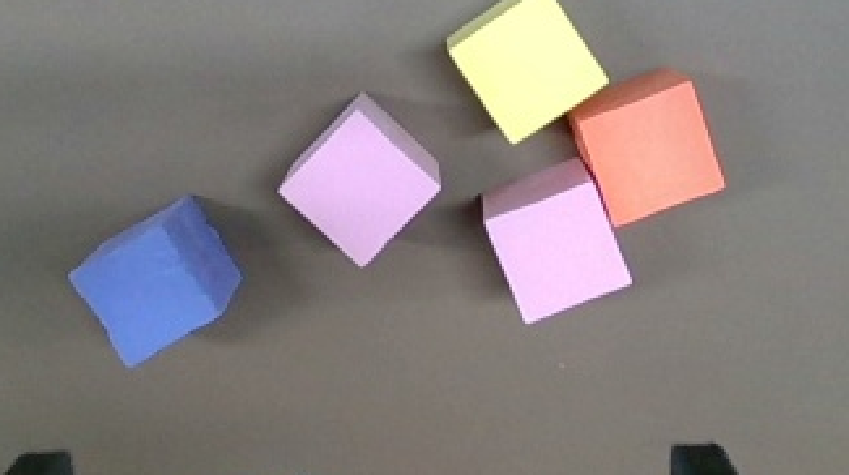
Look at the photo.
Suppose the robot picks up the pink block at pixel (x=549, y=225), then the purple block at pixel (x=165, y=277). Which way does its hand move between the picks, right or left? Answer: left
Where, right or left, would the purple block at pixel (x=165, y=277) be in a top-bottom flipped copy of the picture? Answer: left
